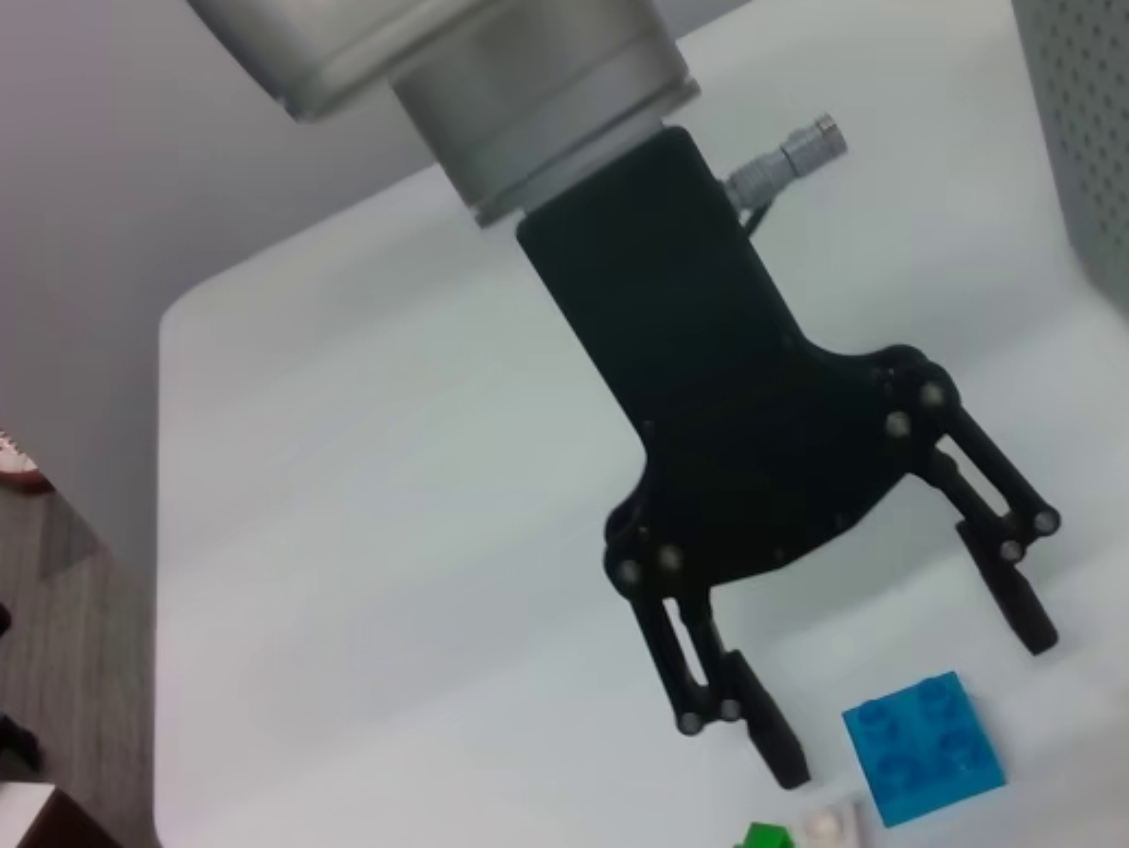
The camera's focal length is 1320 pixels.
[request] Confirm or deny: the blue block located at (920,744) is wider than 1 centimeter.
[reply] Yes
[request] How far away does the blue block located at (920,744) sit from the point where this was shot, in cm? Reply in plain English.
[reply] In this image, the depth of the blue block located at (920,744) is roughly 32.6 centimeters.
